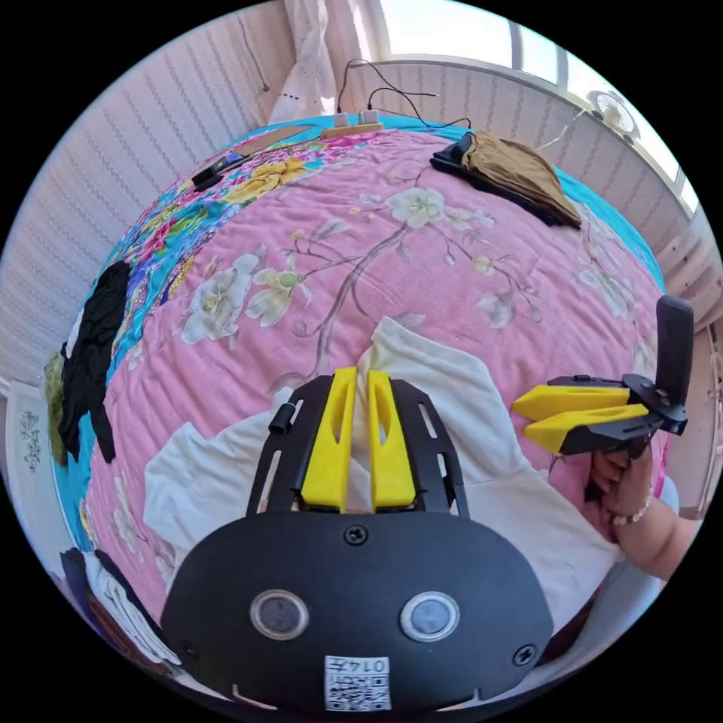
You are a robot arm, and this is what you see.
(1) depth of the point at <477, 210>
I need it in centimetres. Answer in JSON.
Solution: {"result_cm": 22.0}
(2) What's the distance to the point at <274, 534> from the camera position, in centimetres? Answer in JSON.
Solution: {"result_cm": 4.4}
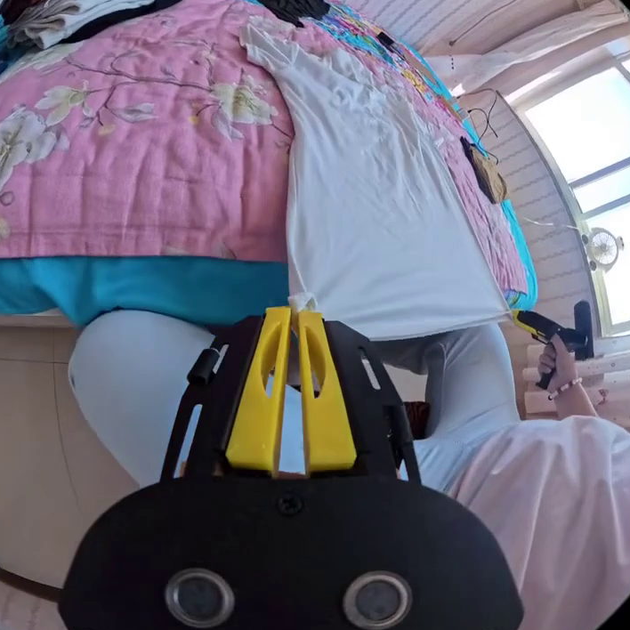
(3) depth of the point at <270, 235>
I need it in centimetres. Answer in JSON.
Solution: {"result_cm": 25.5}
(4) What's the distance to the point at <347, 391> from the camera position, in centimetres? Answer in JSON.
Solution: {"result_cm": 8.0}
